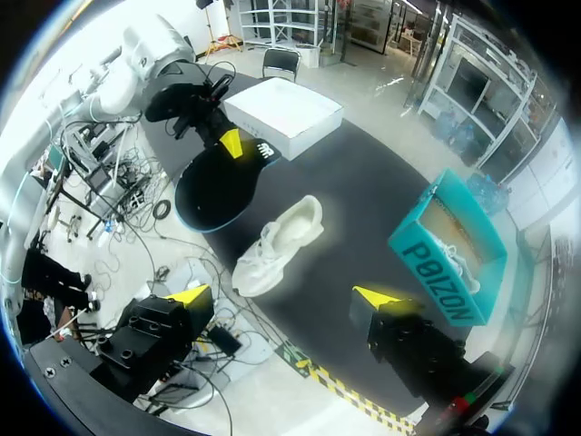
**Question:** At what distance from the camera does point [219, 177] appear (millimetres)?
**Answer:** 215 millimetres

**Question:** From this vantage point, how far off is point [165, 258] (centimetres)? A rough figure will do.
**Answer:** 127 centimetres

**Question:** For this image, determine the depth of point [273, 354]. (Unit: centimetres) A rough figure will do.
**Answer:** 97 centimetres

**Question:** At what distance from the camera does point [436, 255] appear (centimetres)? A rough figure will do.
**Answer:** 34 centimetres

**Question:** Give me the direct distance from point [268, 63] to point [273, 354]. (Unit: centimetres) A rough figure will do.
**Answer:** 210 centimetres

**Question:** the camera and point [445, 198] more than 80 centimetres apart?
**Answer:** nope

